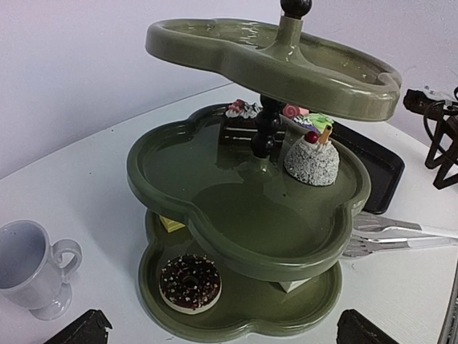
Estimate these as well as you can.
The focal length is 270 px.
Say someone nudges the pale bluish cup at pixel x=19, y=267 straight toward the middle of the picture. Would it slide right or left?
Right

Which vertical rule-of-thirds line is the pale bluish cup nearer to: left or right?
Left

